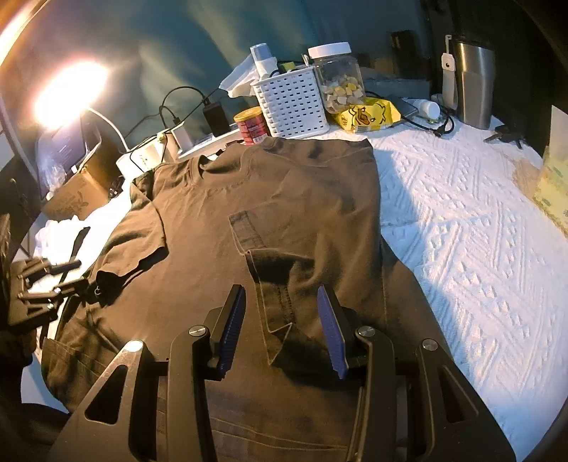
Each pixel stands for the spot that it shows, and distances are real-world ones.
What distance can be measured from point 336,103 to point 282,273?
10.61 inches

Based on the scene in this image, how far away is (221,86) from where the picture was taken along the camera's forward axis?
1.056ft

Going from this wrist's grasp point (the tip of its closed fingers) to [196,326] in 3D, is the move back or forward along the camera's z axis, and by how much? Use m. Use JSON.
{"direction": "back", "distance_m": 0.051}

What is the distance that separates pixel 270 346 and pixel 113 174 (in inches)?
25.34

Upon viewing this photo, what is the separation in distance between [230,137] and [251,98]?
0.310 ft

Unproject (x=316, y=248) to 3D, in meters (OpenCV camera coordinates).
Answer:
(0.028, 0.013, 0.175)

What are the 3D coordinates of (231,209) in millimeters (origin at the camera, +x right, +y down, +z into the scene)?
(-58, -27, 254)

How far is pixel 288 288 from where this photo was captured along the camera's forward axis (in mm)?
159

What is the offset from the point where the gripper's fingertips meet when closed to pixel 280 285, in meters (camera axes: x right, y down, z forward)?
(-0.002, 0.003, 0.033)

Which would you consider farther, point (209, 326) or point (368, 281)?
point (368, 281)

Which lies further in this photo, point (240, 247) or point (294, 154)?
point (294, 154)

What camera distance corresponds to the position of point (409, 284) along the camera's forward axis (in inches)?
4.76

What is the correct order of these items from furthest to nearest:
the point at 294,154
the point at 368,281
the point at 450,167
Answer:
1. the point at 294,154
2. the point at 450,167
3. the point at 368,281

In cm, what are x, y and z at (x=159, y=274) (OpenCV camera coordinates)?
(-13.7, 4.7, 21.8)

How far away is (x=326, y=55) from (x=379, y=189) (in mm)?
223

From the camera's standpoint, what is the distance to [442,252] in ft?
0.458

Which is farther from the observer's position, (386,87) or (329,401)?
(386,87)

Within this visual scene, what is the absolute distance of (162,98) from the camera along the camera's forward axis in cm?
36.8

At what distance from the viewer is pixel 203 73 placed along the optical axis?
0.327 m

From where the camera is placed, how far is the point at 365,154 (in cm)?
22.2

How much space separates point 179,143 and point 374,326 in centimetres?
46.2

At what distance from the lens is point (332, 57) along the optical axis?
23.7cm

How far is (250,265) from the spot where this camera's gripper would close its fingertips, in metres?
0.050

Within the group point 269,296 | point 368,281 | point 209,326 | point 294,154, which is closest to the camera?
point 209,326

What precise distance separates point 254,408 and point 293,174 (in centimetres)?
21.2

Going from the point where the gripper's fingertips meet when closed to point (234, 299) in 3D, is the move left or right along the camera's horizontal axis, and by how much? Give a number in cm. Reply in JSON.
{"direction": "left", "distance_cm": 2.3}

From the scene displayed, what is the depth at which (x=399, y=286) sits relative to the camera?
0.123 meters
